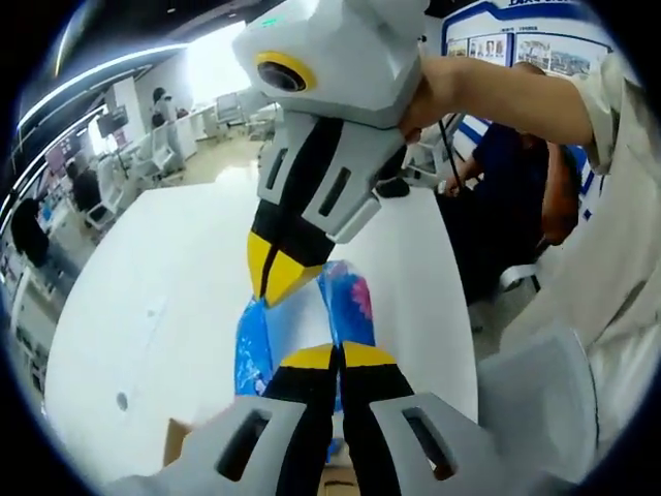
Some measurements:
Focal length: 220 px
Prompt: Between the spot at (215, 198) and the spot at (278, 97), which is further from where the shot was taken?
Response: The spot at (215, 198).

Prompt: When you look at this photo, can you tell me which of the two, the spot at (433, 205) or the spot at (382, 63), is positioned farther away from the camera that took it?
Response: The spot at (433, 205).

Prompt: The spot at (301, 380) is how far from the camera?
Response: Approximately 69 millimeters.

Prompt: What's the depth of the spot at (462, 134) in this frame?
Response: Approximately 2345 millimeters.

Prompt: Would you say the spot at (198, 117) sits under 6000 millimeters away from the camera? Write 1 for yes and 0 for no.
Response: 1

